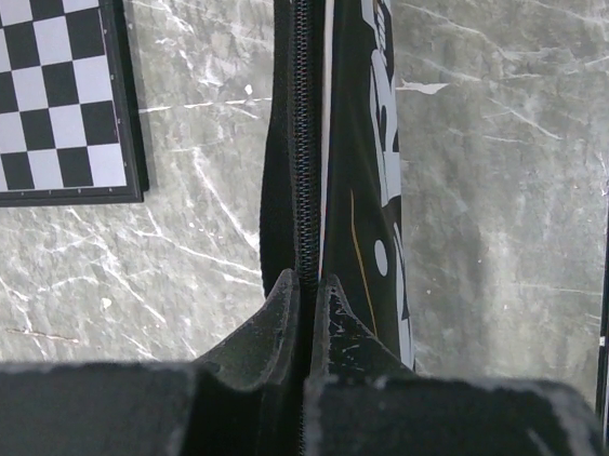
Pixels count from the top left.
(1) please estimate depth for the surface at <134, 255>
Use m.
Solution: The surface at <134, 255> has a depth from the camera of 0.447 m.
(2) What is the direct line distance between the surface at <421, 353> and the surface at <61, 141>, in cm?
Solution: A straight line from the surface at <421, 353> to the surface at <61, 141> would be 35.8 cm long.
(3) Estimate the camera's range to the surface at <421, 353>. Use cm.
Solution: The distance between the lens and the surface at <421, 353> is 35.9 cm.
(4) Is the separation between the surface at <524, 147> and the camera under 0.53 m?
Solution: yes
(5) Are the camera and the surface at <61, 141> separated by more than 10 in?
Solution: yes
